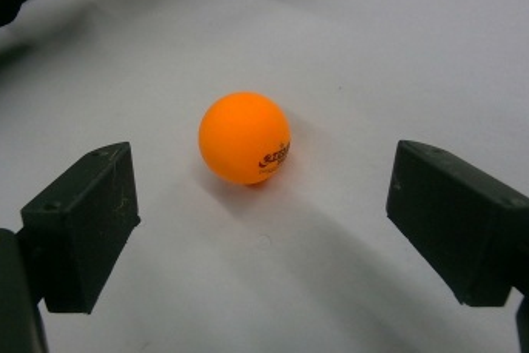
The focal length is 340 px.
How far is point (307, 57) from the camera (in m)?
0.190
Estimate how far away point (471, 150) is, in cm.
13.8
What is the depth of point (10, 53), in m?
0.281
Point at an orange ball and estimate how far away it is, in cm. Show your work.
Location: (244, 137)
Endpoints: (244, 93), (244, 184)
Apparent span = 184 - 93 = 91 px
Physical span ≈ 3.7 cm
Distance = focal length × physical span / apparent span = 340 × 3.7 / 91 = 13.8 cm
